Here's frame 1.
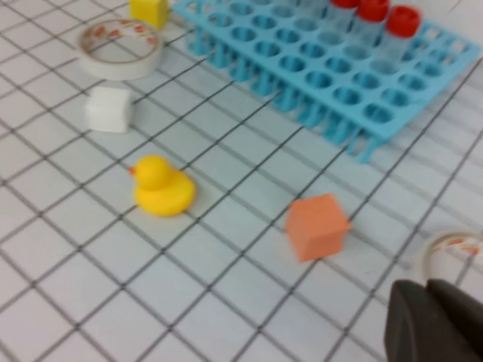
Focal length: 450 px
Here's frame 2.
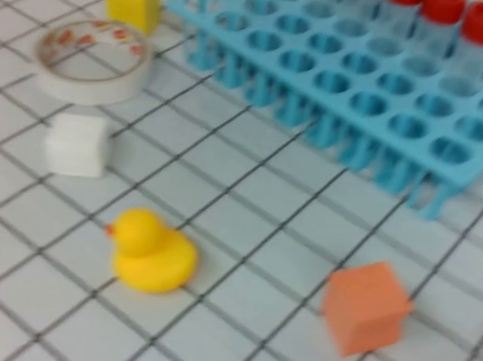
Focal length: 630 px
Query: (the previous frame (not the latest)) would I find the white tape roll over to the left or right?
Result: left
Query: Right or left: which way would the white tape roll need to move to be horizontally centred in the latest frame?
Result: right
